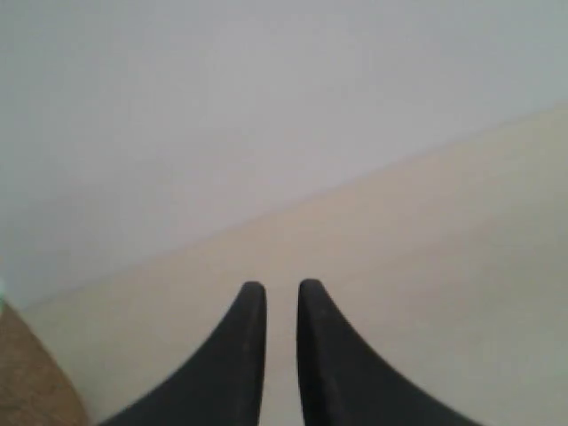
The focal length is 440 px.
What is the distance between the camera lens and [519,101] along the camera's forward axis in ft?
2.127

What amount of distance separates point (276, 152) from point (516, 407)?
0.458m

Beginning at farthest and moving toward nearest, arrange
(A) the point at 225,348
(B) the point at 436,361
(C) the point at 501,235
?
(C) the point at 501,235 → (B) the point at 436,361 → (A) the point at 225,348

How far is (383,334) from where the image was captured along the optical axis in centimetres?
40.8

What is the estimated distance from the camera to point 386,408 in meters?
0.064

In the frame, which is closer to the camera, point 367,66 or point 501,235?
point 501,235

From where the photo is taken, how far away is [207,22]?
1.929 feet

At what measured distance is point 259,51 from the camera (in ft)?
1.987

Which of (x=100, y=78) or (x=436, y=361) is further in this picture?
(x=100, y=78)

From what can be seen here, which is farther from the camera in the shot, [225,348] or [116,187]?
[116,187]

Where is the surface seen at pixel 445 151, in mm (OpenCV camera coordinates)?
(246, -66, 666)

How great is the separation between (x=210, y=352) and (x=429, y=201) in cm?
52.8

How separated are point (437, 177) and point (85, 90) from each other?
1.666 ft

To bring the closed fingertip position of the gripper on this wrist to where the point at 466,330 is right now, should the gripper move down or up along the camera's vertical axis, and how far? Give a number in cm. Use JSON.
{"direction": "down", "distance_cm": 8.3}

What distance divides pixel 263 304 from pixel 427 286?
372 millimetres

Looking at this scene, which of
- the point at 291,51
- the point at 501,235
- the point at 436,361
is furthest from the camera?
the point at 291,51

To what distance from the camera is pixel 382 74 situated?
0.624 metres

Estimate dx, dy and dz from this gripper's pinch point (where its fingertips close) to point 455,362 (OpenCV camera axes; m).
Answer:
(0.138, 0.102, 0.232)

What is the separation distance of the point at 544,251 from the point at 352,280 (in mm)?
189

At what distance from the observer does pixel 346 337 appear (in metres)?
0.087

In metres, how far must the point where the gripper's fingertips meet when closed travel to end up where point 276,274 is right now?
0.453

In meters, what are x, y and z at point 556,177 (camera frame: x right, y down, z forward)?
(0.313, -0.020, 0.504)

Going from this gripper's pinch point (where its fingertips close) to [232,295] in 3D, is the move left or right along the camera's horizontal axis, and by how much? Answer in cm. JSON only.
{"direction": "left", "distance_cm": 6.4}

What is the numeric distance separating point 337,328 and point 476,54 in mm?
626

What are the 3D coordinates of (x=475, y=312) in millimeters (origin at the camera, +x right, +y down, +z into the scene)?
(168, 103, 386)

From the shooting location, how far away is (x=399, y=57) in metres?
0.615

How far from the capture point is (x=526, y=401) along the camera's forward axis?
0.304 m
